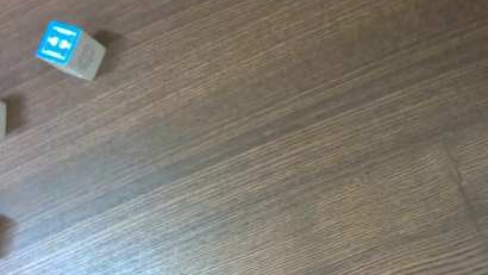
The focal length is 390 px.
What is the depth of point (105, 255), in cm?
28.1
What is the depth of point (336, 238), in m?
0.26
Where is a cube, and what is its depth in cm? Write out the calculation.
Position in the image: (70, 50)
Edges: (62, 70), (81, 31)
Size in the image = √((81 - 62)² + (70 - 31)²) = 43 px
Physical size ≈ 3.3 cm
Distance from the camera = focal length × physical size / size in the image = 390 × 3.3 / 43 = 29.9 cm
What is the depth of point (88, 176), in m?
0.30
